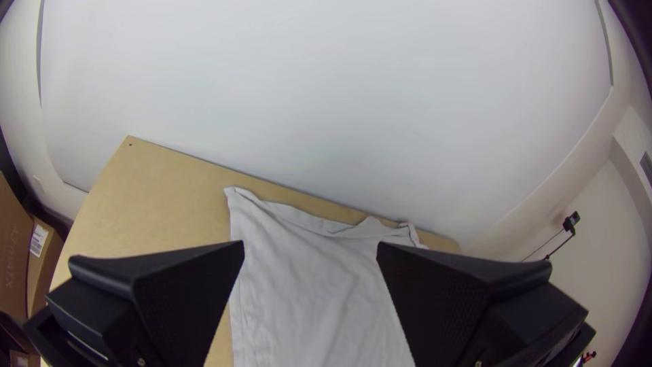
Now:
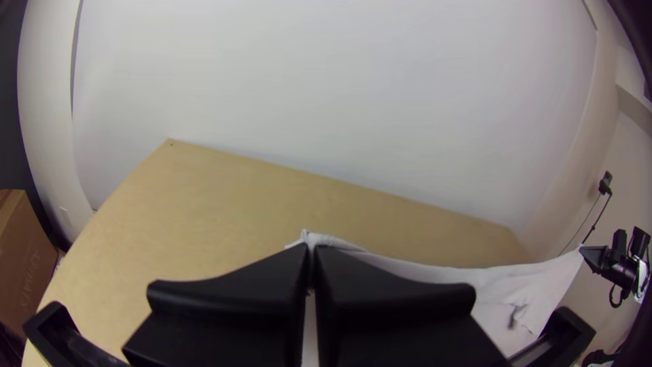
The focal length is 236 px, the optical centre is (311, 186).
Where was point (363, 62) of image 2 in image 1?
[326, 82]
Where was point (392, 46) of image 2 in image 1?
[365, 69]
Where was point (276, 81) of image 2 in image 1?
[230, 93]
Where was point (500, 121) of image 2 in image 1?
[469, 153]
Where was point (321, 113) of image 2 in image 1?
[274, 128]
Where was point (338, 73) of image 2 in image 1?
[297, 91]
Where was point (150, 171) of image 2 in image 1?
[110, 181]
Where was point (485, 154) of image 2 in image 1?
[445, 179]
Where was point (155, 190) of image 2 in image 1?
[115, 205]
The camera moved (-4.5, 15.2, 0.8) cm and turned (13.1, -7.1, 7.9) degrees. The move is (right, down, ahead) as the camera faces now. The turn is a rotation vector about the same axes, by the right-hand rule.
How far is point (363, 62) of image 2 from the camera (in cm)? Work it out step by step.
In image 1: (326, 82)
Lens distortion: too large to triangulate
Estimated depth ≈ 42.2 cm
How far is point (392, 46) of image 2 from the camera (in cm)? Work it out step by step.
In image 1: (365, 69)
Lens distortion: too large to triangulate
Estimated depth ≈ 40.2 cm
